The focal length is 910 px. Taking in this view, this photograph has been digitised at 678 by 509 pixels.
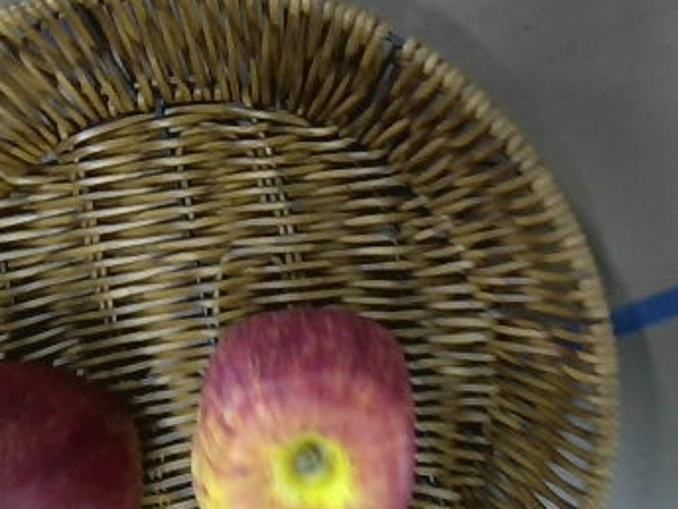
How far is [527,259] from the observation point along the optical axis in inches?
10.76

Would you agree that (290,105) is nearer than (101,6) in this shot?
No

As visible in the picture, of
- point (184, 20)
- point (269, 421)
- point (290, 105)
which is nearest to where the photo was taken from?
point (269, 421)

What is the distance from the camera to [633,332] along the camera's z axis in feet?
0.983

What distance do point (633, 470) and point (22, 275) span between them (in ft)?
0.706

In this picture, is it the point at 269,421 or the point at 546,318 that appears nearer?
the point at 269,421

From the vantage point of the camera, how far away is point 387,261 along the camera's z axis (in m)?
0.296

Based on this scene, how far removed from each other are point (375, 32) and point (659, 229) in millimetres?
117

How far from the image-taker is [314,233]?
29.6cm

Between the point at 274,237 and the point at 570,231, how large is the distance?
0.096 m

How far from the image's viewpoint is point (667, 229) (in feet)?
0.956

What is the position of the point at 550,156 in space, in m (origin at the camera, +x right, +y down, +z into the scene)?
(0.068, -0.032, 0.291)

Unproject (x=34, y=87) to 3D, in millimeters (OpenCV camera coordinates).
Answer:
(-89, -49, 277)

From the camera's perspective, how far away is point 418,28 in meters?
0.287

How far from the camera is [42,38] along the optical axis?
0.262 meters

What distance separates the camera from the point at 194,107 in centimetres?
29.1

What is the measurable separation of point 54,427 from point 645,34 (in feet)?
0.697

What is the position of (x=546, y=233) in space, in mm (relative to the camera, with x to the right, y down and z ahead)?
(61, -6, 263)

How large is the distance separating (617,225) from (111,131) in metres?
0.165

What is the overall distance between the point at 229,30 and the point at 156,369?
0.380ft

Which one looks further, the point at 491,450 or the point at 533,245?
the point at 491,450

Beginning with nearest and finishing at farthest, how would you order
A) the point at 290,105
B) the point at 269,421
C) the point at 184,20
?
the point at 269,421 → the point at 184,20 → the point at 290,105

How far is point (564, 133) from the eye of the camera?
289 mm
